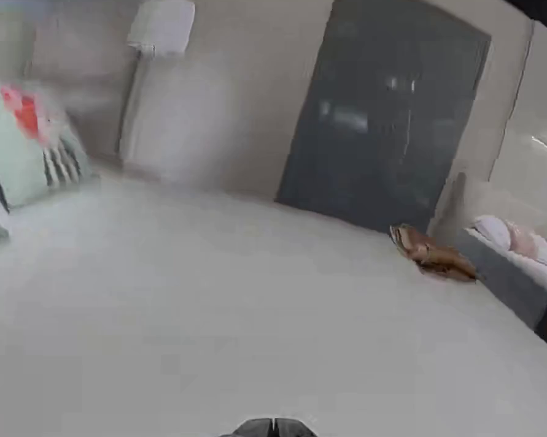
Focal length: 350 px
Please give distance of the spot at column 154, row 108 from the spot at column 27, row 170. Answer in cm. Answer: 211.2
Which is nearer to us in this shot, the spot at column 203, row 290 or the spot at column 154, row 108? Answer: spot at column 203, row 290
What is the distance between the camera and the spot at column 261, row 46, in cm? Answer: 260.4
